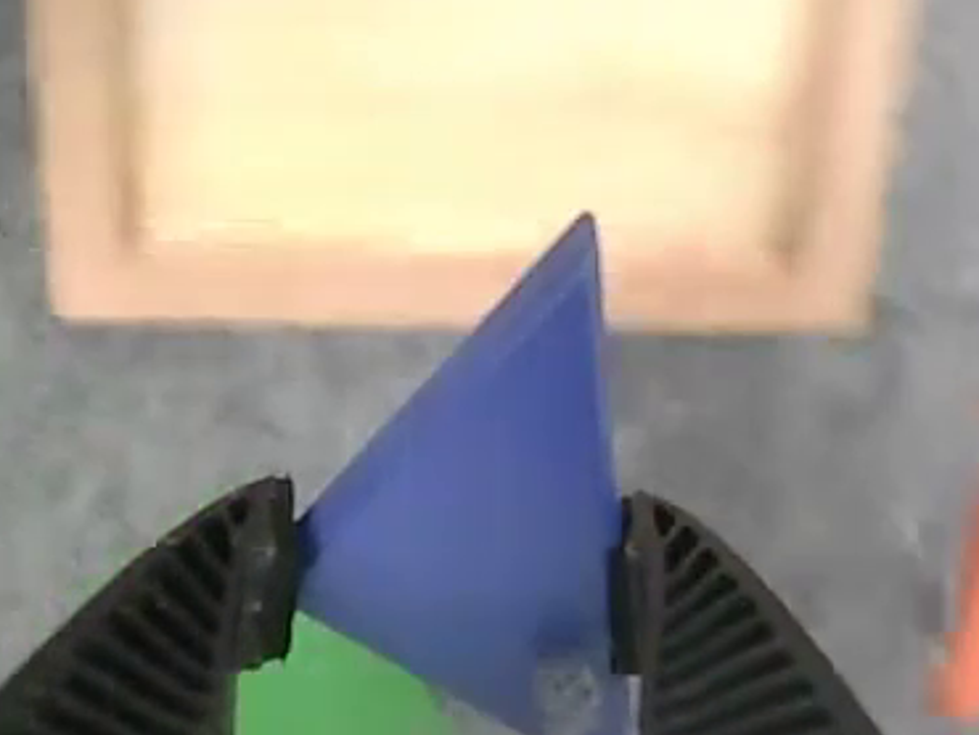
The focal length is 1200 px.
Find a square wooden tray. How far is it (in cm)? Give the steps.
Location: (342, 70)
Opposite edges: (30, 15), (911, 15)
Apparent span = 911 - 30 = 881 px
Real span: about 12.5 cm
Depth = focal length * real span / apparent span = 1200 * 12.5 / 881 = 17.0 cm
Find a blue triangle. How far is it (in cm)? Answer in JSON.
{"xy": [461, 540], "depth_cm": 12.2}
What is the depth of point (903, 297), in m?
0.204
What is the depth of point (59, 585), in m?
0.189
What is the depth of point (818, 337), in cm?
20.3
